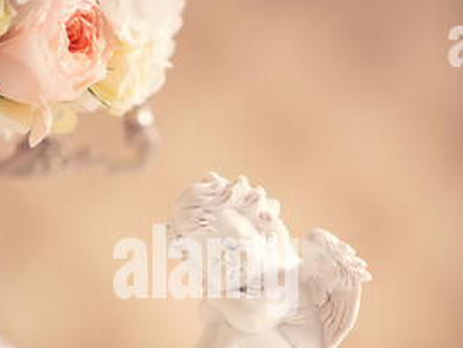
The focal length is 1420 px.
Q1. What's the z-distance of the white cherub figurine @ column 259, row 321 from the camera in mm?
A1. 695 millimeters.

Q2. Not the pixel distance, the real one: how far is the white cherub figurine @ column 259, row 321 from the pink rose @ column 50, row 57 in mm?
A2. 163 millimeters.

